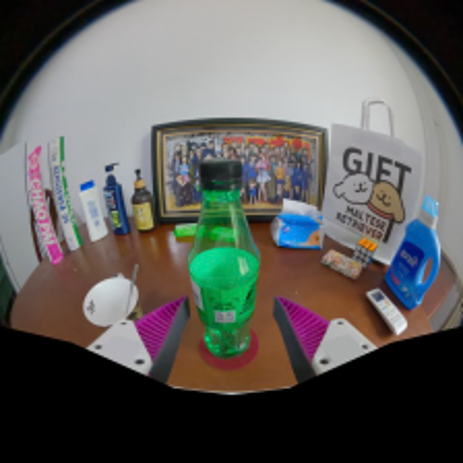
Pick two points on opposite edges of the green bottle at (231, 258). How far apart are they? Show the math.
Physical span ≈ 5.7 cm
Endpoints: (189, 258), (259, 258)
Span in pixels = 259 − 189 = 70 px
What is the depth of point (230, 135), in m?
0.54
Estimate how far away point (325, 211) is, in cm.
51.7
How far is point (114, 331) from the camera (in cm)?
7.8
